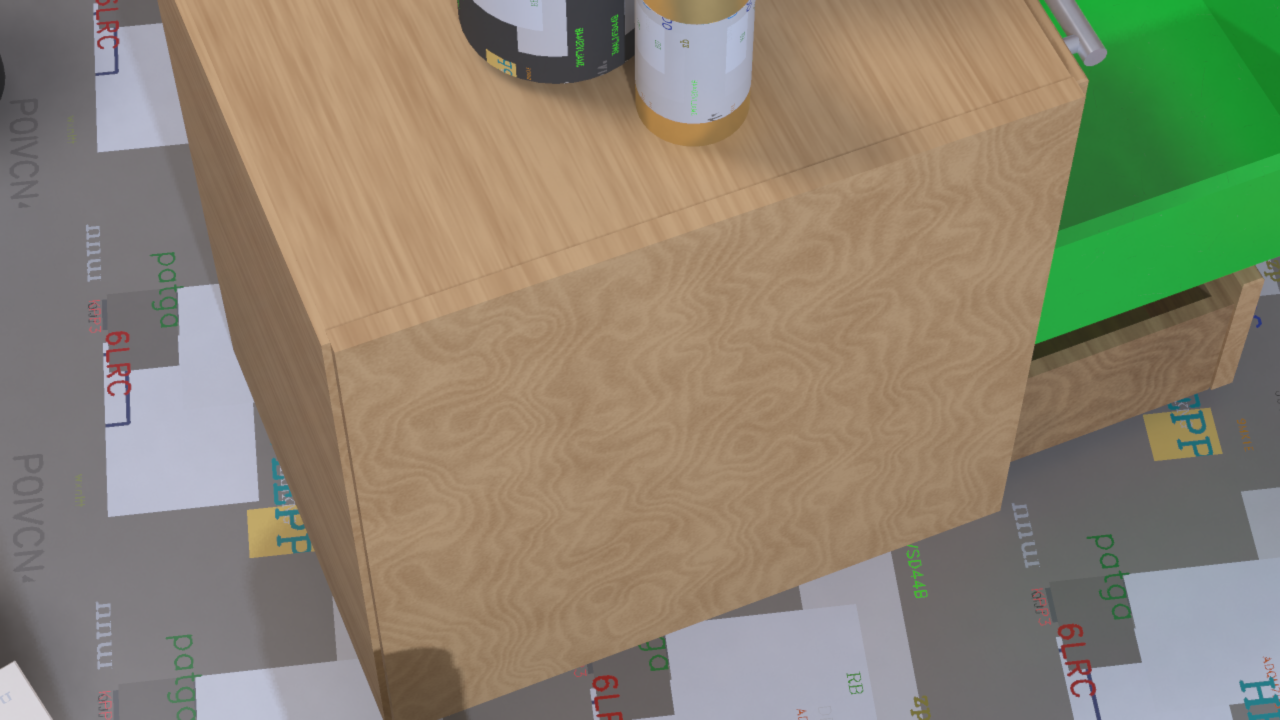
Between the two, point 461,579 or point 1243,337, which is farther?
point 1243,337

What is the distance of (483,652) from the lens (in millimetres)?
1346

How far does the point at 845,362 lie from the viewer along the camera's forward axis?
126.2 centimetres

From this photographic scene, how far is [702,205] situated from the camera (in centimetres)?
113.6

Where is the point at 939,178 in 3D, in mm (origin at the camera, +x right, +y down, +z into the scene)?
(120, -72, 1171)

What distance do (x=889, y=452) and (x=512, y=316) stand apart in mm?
279

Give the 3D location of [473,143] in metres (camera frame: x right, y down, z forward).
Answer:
(-0.065, -0.085, 1.153)

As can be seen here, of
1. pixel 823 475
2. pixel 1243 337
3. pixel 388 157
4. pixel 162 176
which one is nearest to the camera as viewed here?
pixel 388 157

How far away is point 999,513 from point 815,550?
0.344 feet

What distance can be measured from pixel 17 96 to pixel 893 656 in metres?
0.57

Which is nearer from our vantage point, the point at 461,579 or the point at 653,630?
the point at 461,579

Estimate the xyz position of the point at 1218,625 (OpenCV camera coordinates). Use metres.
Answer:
(0.278, 0.128, 1.410)

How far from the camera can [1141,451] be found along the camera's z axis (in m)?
1.46

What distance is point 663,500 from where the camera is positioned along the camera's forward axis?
4.255 feet

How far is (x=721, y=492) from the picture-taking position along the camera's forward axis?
4.306 feet

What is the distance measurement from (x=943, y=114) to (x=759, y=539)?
28.0cm

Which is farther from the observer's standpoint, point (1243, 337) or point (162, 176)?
point (162, 176)

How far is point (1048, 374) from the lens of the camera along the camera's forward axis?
54.61 inches

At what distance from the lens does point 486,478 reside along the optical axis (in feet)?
4.00

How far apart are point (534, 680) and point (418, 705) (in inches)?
2.37

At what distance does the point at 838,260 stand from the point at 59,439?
469 millimetres

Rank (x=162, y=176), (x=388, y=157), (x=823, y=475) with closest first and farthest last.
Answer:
(x=388, y=157), (x=823, y=475), (x=162, y=176)

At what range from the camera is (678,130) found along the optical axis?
3.756ft
